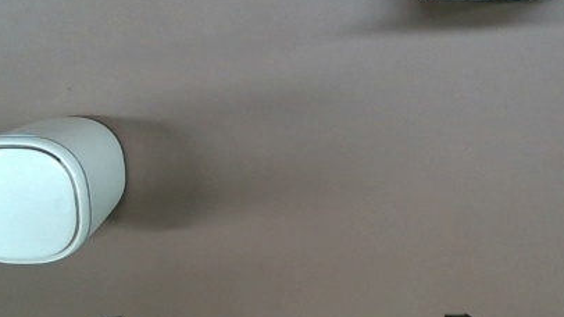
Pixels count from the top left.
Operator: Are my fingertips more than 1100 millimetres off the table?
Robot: no
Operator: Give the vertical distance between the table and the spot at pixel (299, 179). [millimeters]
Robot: It's 0 millimetres up.
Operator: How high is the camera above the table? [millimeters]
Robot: The camera is at 630 millimetres.
